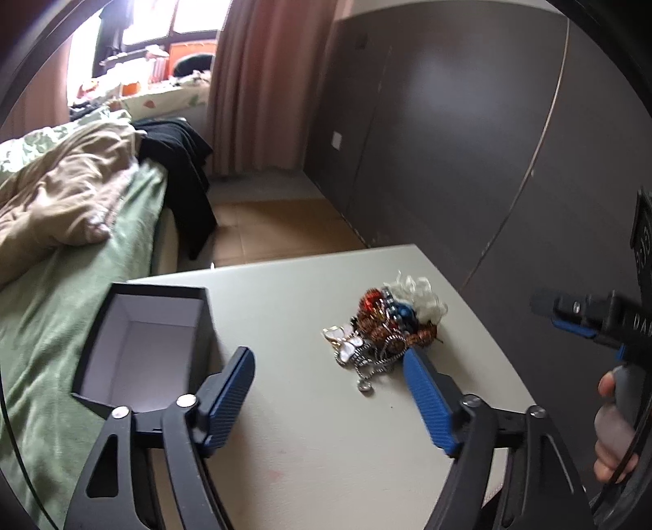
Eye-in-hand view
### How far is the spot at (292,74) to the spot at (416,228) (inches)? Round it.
I get 46 inches.

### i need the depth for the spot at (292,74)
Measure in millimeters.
That's 1074 millimeters.

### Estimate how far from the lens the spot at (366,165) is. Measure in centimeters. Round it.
Looks like 103 centimeters.

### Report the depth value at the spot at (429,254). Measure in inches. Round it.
About 32 inches.

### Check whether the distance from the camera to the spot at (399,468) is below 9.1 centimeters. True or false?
False.

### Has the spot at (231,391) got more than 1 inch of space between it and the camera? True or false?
True.

